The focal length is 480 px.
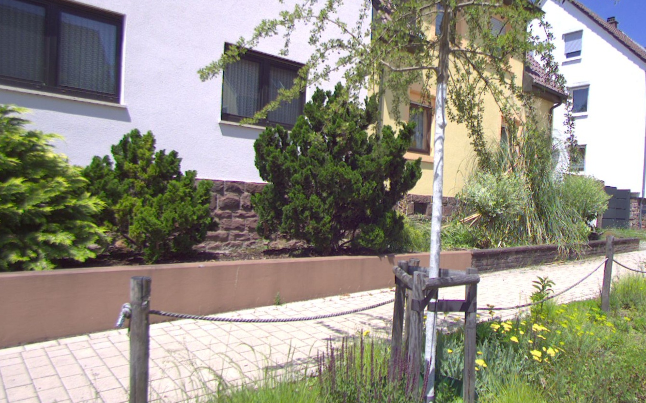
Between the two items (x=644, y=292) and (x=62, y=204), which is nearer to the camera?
(x=62, y=204)

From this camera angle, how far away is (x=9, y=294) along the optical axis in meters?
4.34

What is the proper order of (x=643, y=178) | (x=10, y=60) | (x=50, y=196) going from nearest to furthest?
1. (x=50, y=196)
2. (x=10, y=60)
3. (x=643, y=178)

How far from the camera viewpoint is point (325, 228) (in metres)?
7.02

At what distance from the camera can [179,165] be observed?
6.80 metres

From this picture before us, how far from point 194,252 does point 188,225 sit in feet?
3.51

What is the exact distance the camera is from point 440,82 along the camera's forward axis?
300 cm

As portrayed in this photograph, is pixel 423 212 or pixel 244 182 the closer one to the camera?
pixel 244 182

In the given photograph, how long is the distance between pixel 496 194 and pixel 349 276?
180 inches

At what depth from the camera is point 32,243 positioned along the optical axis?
16.1 feet

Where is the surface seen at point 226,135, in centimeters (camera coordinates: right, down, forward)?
(-165, -111, 861)

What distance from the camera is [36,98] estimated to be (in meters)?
6.98

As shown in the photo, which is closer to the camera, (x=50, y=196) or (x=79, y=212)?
(x=50, y=196)

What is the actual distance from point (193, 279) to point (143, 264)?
0.86m

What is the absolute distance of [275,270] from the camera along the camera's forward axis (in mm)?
5838

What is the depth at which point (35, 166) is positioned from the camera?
204 inches

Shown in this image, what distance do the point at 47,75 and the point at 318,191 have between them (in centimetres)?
408

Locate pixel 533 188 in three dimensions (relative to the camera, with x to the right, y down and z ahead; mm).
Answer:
(4873, -279, 10697)

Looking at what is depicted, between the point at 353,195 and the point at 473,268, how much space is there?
2950mm

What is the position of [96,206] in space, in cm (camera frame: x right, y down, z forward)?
(-243, 6, 549)

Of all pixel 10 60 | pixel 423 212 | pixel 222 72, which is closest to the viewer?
pixel 222 72

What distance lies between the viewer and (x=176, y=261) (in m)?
6.01

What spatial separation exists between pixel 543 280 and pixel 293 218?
4.41 m
